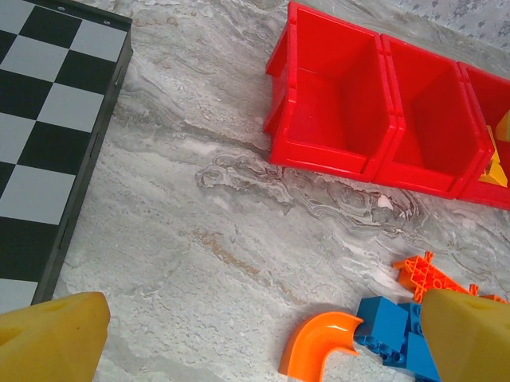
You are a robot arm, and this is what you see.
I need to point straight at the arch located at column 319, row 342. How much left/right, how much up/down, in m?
right: 0.051, then down: 0.167
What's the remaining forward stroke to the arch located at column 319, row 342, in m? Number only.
0.122
